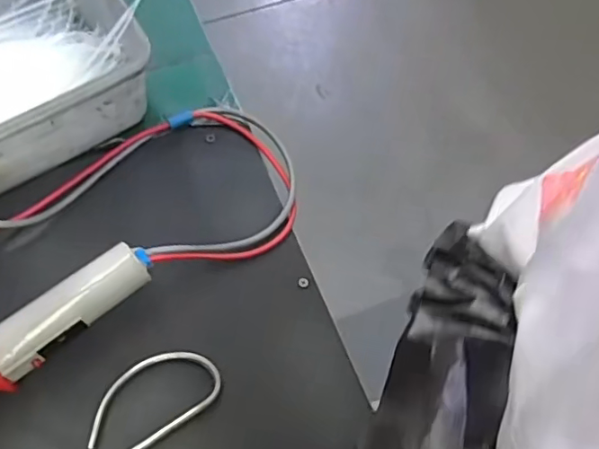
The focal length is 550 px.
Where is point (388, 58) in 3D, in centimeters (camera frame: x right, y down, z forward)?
(22.1, -41.5, 150.1)

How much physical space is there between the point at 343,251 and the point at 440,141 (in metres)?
0.34

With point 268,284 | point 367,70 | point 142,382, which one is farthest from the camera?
point 367,70

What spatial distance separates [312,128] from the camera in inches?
51.54

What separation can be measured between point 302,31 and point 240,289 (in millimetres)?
1245

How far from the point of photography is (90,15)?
446 mm

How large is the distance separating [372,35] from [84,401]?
4.540ft

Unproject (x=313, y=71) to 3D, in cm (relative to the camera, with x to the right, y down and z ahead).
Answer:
(2.8, -37.0, 142.0)

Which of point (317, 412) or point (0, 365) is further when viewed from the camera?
point (317, 412)

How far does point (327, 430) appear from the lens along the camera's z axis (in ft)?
1.07

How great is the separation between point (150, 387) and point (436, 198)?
103.8 cm

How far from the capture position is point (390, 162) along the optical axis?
128.9 centimetres

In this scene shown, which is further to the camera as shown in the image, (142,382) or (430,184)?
(430,184)

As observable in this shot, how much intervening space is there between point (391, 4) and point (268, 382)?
1.43 meters

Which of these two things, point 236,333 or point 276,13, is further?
point 276,13

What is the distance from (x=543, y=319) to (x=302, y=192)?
1.05m

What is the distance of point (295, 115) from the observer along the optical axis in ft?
4.36

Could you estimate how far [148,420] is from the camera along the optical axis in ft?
1.04

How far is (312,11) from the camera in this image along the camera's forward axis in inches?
60.40

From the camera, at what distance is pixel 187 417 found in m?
0.32

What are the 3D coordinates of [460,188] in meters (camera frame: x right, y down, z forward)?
(0.351, -0.074, 1.277)

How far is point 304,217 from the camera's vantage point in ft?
4.07

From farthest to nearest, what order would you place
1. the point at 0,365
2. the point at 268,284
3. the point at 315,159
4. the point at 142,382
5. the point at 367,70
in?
the point at 367,70 > the point at 315,159 > the point at 268,284 > the point at 142,382 > the point at 0,365
